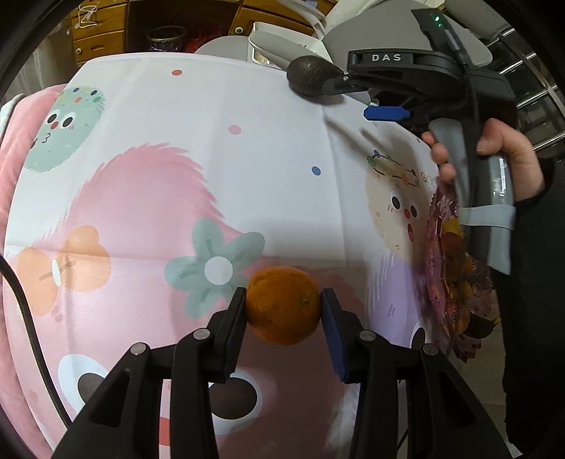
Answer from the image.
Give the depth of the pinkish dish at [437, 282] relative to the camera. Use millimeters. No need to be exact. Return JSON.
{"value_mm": 177}
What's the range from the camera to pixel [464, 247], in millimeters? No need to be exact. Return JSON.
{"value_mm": 212}
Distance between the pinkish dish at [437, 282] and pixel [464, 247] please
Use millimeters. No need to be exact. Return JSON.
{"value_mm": 96}
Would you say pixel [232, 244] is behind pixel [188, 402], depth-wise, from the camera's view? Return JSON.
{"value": true}
